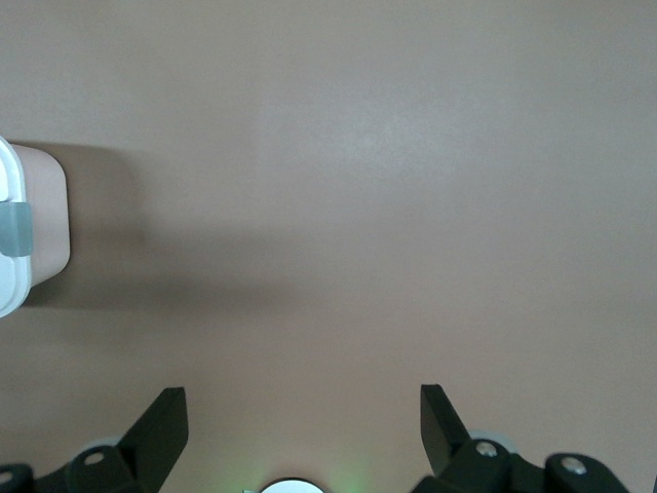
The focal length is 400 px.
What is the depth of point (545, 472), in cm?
10.0
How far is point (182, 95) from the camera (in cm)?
58.6
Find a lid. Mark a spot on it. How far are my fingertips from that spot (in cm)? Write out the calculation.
Where the fingertips would meet: at (304, 392), depth: about 16.4 cm
Lid: at (14, 207), depth: about 44.7 cm
Ahead = object depth - fingertip depth = 44.7 - 16.4 = 28.3 cm
Right of the fingertips: about -34.8 cm
Down from the fingertips: about -10.5 cm
Total distance = sqrt(ahead^2 + right^2 + down^2) = sqrt(28.3^2 + (-34.8)^2 + (-10.5)^2) = 46.1 cm
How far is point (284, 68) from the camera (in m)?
0.584
